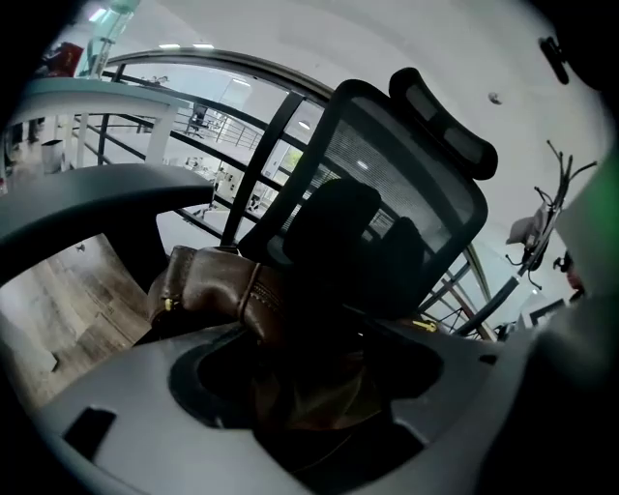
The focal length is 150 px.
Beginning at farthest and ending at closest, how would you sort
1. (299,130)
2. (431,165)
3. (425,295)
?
1. (299,130)
2. (425,295)
3. (431,165)

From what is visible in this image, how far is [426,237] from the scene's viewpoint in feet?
0.938

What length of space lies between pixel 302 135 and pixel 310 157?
0.955ft

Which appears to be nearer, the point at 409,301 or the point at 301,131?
the point at 409,301

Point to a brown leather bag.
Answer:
(219, 290)

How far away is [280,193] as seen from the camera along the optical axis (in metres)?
0.269

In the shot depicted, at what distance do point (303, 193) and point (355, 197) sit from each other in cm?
10.4

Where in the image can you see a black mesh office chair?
[406, 175]

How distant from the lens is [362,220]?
0.934 ft

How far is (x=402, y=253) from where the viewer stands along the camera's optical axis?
294 mm

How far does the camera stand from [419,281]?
302mm

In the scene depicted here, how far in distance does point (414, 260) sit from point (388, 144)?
26.7 cm

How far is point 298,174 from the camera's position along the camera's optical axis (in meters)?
0.263

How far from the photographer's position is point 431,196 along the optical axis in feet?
0.888

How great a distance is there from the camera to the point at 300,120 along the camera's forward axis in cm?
42.0

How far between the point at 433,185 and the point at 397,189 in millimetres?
104

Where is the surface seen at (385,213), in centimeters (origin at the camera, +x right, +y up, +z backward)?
(15.6, 7.1, -28.1)

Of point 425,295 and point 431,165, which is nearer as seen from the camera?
point 431,165

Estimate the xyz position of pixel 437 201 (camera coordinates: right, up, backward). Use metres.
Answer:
(0.300, 0.108, -0.272)
